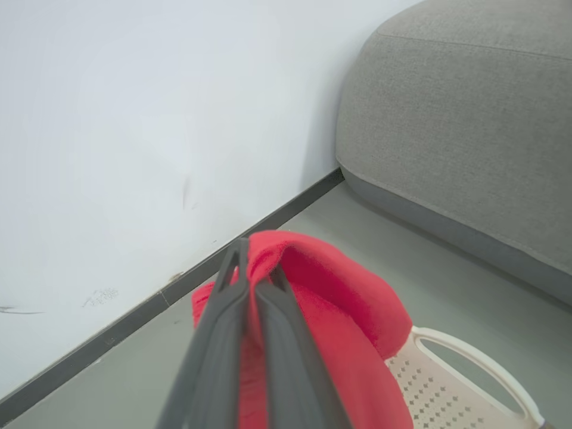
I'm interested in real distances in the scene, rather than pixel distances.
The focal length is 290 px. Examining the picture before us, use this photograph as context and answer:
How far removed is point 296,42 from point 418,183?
0.901 ft

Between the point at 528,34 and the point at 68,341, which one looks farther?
the point at 68,341

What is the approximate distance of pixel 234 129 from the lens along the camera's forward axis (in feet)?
1.338

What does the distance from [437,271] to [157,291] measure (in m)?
0.467

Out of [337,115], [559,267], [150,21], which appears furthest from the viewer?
[337,115]

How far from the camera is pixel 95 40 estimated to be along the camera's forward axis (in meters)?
0.241

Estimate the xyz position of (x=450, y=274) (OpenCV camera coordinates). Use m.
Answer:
(0.271, 0.100, 0.507)

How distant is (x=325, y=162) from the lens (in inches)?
24.25

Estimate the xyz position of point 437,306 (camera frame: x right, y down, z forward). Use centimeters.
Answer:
(23.1, 14.1, 46.9)

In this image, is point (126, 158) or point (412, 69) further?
point (412, 69)

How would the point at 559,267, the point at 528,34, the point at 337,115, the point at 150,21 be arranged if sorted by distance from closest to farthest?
the point at 150,21 → the point at 528,34 → the point at 559,267 → the point at 337,115

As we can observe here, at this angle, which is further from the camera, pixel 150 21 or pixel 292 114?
pixel 292 114

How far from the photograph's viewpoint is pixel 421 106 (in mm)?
397

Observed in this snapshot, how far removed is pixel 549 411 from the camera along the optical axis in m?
0.363

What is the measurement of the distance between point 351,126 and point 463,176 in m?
0.184

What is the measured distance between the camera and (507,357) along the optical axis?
0.411 m

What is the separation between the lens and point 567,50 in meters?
0.290

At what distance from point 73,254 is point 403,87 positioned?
0.477 meters

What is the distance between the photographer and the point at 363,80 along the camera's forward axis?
0.445m

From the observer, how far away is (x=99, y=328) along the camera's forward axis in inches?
16.23

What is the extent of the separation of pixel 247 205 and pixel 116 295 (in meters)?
0.250

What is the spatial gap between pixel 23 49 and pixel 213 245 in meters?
0.362

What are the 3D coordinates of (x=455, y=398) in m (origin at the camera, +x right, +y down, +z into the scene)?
(0.157, 0.172, 0.282)
